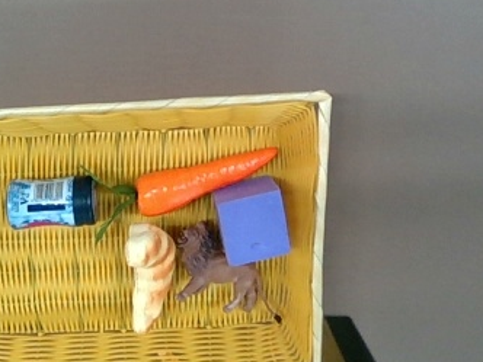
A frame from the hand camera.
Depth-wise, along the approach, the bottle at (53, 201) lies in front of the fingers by 34.8 centimetres.
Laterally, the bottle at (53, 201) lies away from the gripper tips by 12.0 centimetres left.
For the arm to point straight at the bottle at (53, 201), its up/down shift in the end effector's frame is 5.2 centimetres down.
